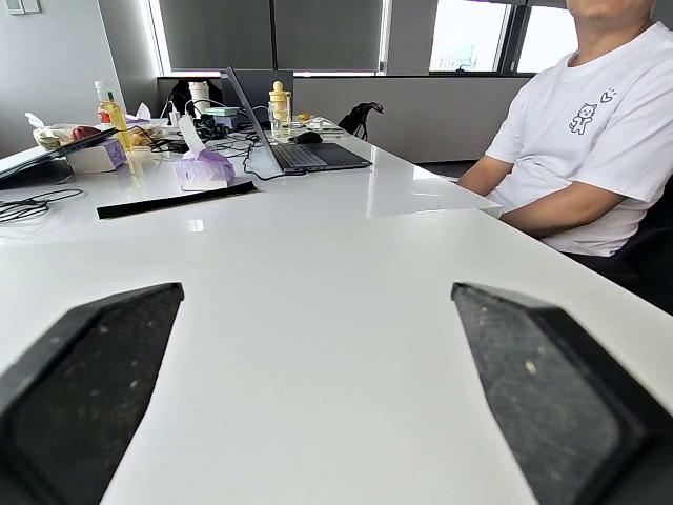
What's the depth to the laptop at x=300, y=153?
0.943 metres
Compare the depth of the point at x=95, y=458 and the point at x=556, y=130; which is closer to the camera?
The point at x=95, y=458
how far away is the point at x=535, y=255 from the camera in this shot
0.423 metres
